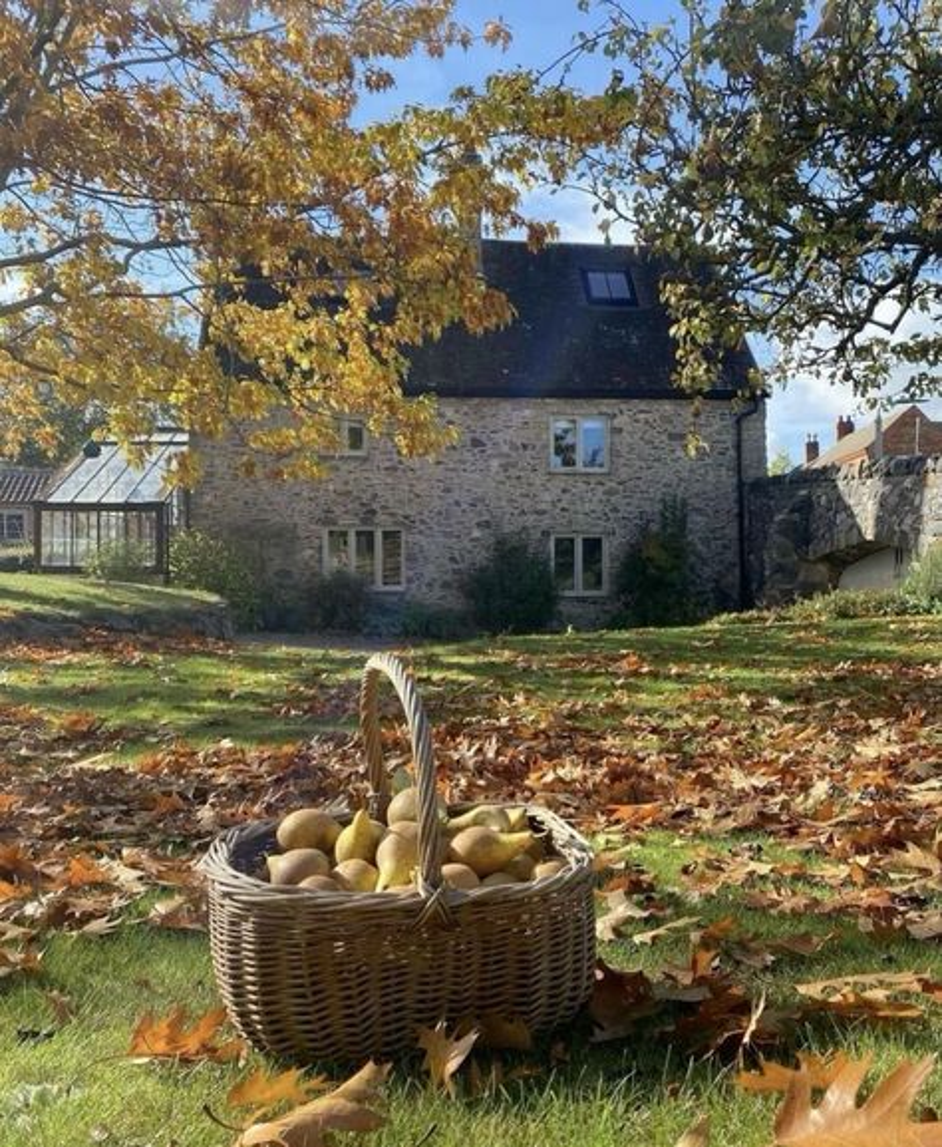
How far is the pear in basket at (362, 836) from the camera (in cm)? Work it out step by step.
Edge pixels: (362, 808), (362, 860)
Physical span ≈ 12.1 cm
Span in pixels = 860 − 808 = 52 px
Focal length ≈ 1150 px
Distance = focal length × physical span ÷ span in pixels = 1150 × 12.1 ÷ 52 = 267.6 cm
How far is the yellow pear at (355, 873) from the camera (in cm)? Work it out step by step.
Edge pixels: (332, 874), (378, 874)
Physical span ≈ 10.0 cm
Span in pixels = 378 − 332 = 46 px
Distance = focal length × physical span ÷ span in pixels = 1150 × 10.0 ÷ 46 = 250.0 cm
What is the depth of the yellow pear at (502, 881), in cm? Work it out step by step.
Edge pixels: (480, 885), (519, 880)
Physical span ≈ 8.8 cm
Span in pixels = √((519 − 480)² + (885 − 880)²) = 39 px
Distance = focal length × physical span ÷ span in pixels = 1150 × 8.8 ÷ 39 = 259.5 cm
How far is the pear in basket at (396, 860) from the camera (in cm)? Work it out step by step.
Edge pixels: (399, 822), (398, 887)
Physical span ≈ 14.2 cm
Span in pixels = √((399 − 398)² + (887 − 822)²) = 65 px
Distance = focal length × physical span ÷ span in pixels = 1150 × 14.2 ÷ 65 = 251.2 cm
